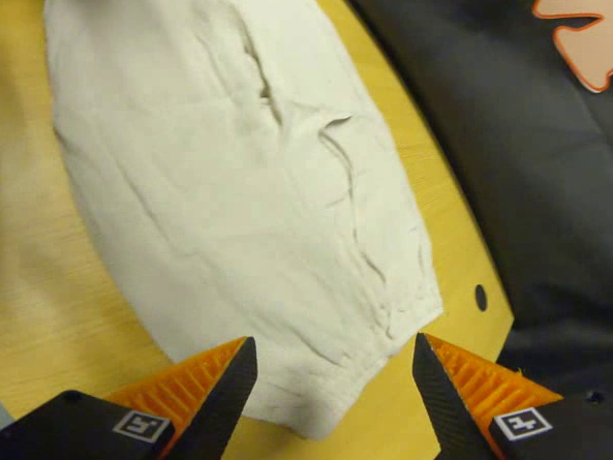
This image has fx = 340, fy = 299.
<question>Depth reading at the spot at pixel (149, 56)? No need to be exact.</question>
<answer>I'd say 26 centimeters.</answer>
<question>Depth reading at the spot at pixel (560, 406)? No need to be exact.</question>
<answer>I'd say 6 centimeters.</answer>
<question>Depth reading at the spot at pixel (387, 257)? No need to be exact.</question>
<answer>I'd say 38 centimeters.</answer>
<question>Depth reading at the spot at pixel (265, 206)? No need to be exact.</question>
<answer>I'd say 30 centimeters.</answer>
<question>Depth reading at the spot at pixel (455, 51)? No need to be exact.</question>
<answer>I'd say 51 centimeters.</answer>
